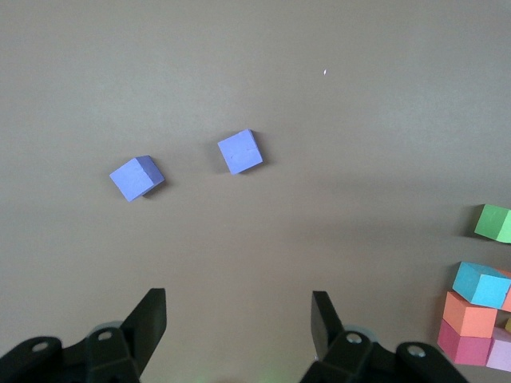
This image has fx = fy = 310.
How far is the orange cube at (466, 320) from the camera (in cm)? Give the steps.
Real size ≈ 6.5 cm
Edge pixels: (460, 335), (473, 305)
Apparent size = √((473 − 460)² + (335 − 305)²) = 33 px
Distance = focal length × real size / apparent size = 310 × 6.5 / 33 = 61.1 cm
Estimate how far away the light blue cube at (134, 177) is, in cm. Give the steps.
Real size ≈ 7.7 cm
Edge pixels: (120, 188), (155, 164)
Apparent size = √((155 − 120)² + (188 − 164)²) = 42 px
Distance = focal length × real size / apparent size = 310 × 7.7 / 42 = 56.8 cm
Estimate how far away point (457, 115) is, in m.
0.57
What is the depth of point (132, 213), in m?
0.62
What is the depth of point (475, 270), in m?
0.58
